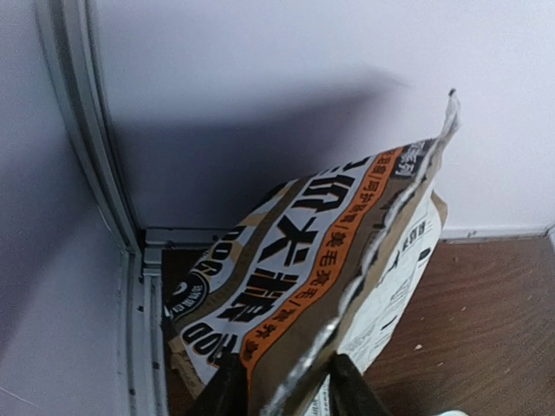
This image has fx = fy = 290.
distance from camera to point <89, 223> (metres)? ~0.241 metres
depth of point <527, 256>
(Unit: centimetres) ~59.9 centimetres
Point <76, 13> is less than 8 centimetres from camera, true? no
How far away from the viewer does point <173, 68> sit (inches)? ~7.6 inches
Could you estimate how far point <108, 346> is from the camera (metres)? ~0.258 metres
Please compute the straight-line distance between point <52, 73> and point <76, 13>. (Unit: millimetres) ~43 millimetres
